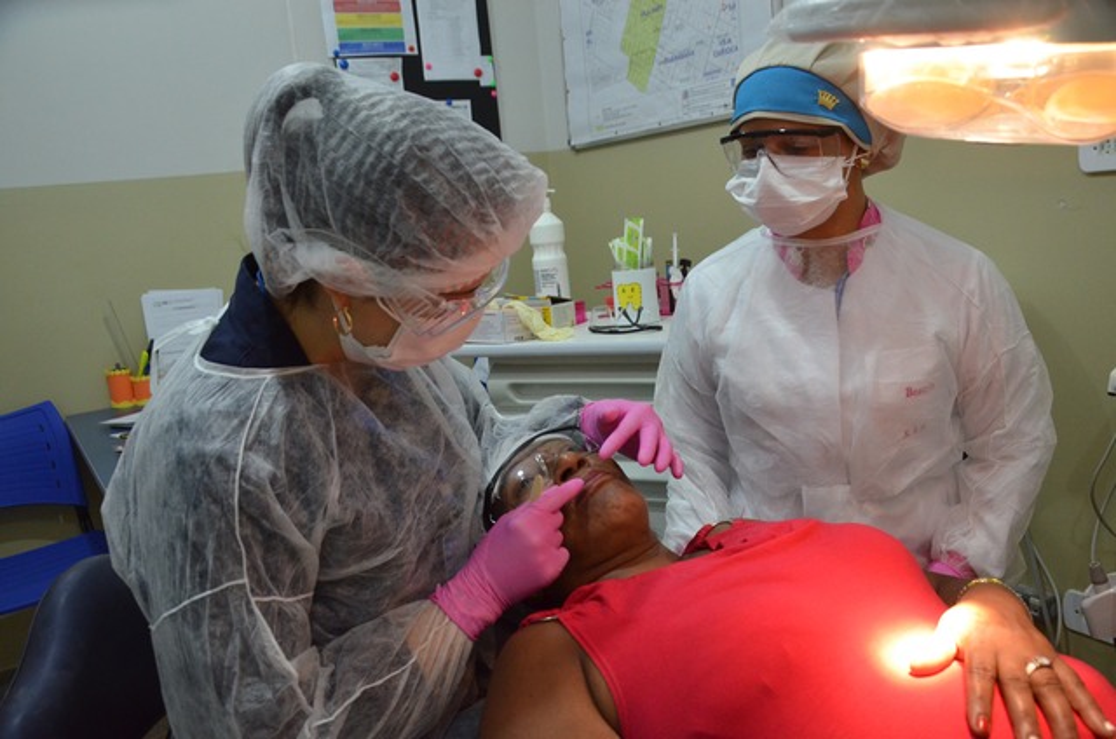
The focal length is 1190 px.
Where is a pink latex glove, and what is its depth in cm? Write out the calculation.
Pixel: (510, 562)
Opposite edges: (454, 621), (583, 480)
Size in pixels = √((583 − 454)² + (621 − 480)²) = 191 px
Actual size ≈ 19.9 cm
Distance from the camera = focal length × actual size / size in pixels = 1190 × 19.9 / 191 = 124.0 cm
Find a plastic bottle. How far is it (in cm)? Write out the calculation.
Pixel: (550, 255)
Opposite edges: (548, 190), (553, 297)
Size in pixels = √((553 − 548)² + (297 − 190)²) = 107 px
Actual size ≈ 20.8 cm
Distance from the camera = focal length × actual size / size in pixels = 1190 × 20.8 / 107 = 231.3 cm
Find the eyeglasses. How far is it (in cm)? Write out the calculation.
Pixel: (440, 305)
Opposite edges: (393, 318), (503, 286)
Size in pixels = √((503 − 393)² + (318 − 286)²) = 115 px
Actual size ≈ 11.0 cm
Distance from the camera = focal length × actual size / size in pixels = 1190 × 11.0 / 115 = 113.8 cm
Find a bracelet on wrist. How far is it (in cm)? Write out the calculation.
Pixel: (991, 583)
Opposite edges: (965, 584), (1022, 596)
Size in pixels = √((1022 − 965)² + (596 − 584)²) = 58 px
Actual size ≈ 6.6 cm
Distance from the camera = focal length × actual size / size in pixels = 1190 × 6.6 / 58 = 135.4 cm
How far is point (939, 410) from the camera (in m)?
1.48
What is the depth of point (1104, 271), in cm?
172.5
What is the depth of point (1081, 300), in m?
1.75
